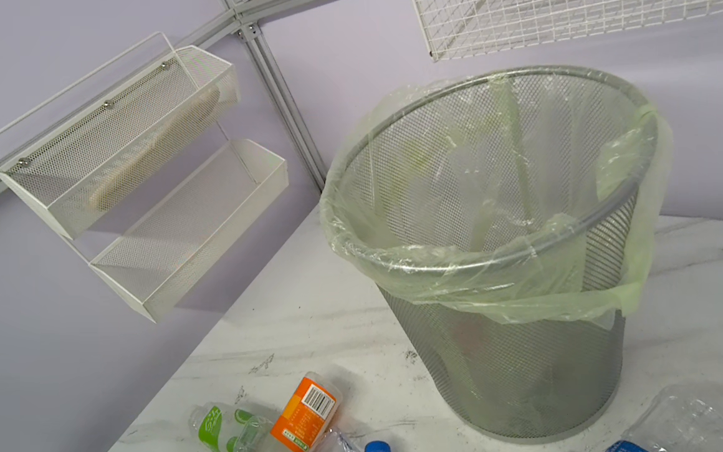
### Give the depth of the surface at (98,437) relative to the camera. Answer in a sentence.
Seen from the camera, the surface at (98,437) lies at a depth of 703 millimeters.

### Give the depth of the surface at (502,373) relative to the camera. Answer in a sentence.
Seen from the camera, the surface at (502,373) lies at a depth of 354 millimeters.

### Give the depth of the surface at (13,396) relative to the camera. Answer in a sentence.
Seen from the camera, the surface at (13,396) lies at a depth of 607 millimeters.

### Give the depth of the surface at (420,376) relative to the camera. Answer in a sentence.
Seen from the camera, the surface at (420,376) lies at a depth of 549 millimeters.

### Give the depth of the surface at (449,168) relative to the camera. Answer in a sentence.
Seen from the camera, the surface at (449,168) lies at a depth of 498 millimeters.

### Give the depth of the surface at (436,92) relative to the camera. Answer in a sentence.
Seen from the camera, the surface at (436,92) lies at a depth of 462 millimeters.

